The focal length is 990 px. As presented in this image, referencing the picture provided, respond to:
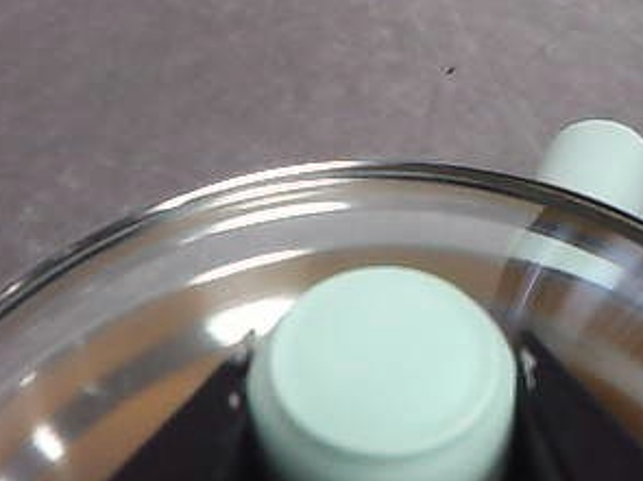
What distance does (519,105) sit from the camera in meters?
0.468

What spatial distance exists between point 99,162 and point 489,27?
0.215 m

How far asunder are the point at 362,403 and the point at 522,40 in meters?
0.434

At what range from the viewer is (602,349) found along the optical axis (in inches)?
6.04

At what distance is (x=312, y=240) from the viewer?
168 millimetres

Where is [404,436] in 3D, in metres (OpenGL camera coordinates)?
(0.008, -0.019, -0.097)

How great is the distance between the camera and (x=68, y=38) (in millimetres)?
530

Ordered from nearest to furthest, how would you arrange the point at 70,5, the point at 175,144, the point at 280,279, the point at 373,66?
1. the point at 280,279
2. the point at 175,144
3. the point at 373,66
4. the point at 70,5

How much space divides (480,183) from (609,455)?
8.8cm

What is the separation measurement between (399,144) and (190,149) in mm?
96

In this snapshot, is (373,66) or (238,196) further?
(373,66)

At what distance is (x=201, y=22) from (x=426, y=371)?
0.457 meters

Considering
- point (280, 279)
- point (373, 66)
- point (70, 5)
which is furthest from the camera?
point (70, 5)

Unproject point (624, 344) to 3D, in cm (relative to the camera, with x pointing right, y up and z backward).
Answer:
(4.7, -1.6, -15.3)

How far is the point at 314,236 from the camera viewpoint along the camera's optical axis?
0.552ft

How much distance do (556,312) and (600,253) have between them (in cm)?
1.3

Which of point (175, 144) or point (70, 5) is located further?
point (70, 5)

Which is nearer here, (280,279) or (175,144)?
(280,279)

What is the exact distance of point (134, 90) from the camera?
1.621 feet

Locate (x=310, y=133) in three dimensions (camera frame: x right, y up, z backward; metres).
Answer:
(-0.005, 0.050, -0.461)

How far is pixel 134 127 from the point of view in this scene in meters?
0.473

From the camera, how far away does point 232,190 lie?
0.172m

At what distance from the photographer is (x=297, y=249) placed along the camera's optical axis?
167 millimetres
